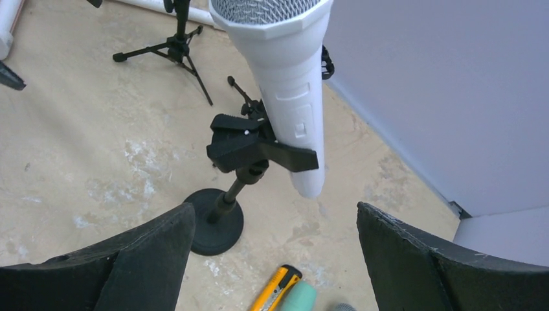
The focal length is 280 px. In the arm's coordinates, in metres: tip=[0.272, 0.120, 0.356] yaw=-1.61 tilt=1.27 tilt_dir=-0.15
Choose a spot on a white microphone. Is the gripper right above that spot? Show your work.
White microphone: at (275, 28)
Spot straight below the gripper: (201, 262)
Gap right in the image ≈ -0.028 m, after correcting for the viewing angle (in raw pixels, the point is right of the landing spot)
Gap up in the image ≈ 0.041 m
Image right, in the arm's axes = (cos(yaw), sin(yaw)) = (cos(-1.61), sin(-1.61)) = (-0.039, -0.999)
Image up, in the arm's axes = (-sin(yaw), cos(yaw)) = (0.999, -0.039)
Move = gap right × image right + gap up × image up = -0.028 × (-0.039, -0.999) + 0.041 × (0.999, -0.039) = (0.042, 0.026) m
New position = tip + move = (0.272, 0.120) + (0.042, 0.026) = (0.314, 0.146) m
Distance to move = √(0.042² + 0.026²) = 0.049 m
Lined up (within 0.02 m)? 0.049 ≥ 0.02, so no
